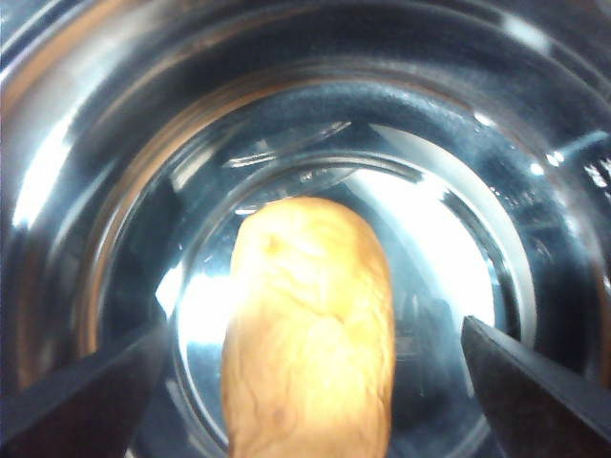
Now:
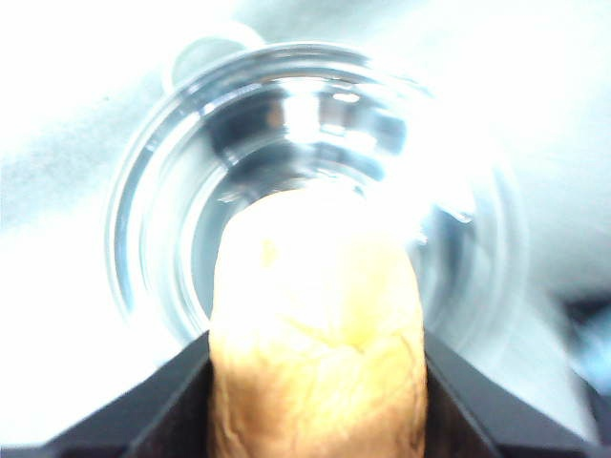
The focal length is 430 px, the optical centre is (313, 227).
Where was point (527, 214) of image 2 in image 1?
out of view
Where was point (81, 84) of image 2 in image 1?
out of view
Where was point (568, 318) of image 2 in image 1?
out of view
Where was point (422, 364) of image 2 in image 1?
on the gripper
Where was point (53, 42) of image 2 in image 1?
out of view
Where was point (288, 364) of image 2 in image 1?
moved
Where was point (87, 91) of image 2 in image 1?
out of view
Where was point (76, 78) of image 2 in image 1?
out of view
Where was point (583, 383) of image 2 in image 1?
out of view
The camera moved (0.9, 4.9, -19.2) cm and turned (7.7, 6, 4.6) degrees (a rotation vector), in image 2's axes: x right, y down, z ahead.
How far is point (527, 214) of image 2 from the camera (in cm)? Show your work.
In image 1: out of view, so can't triangulate
Depth by eye ≈ 40.1 cm
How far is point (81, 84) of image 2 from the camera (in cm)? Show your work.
In image 1: out of view, so can't triangulate
Depth by eye ≈ 41.3 cm
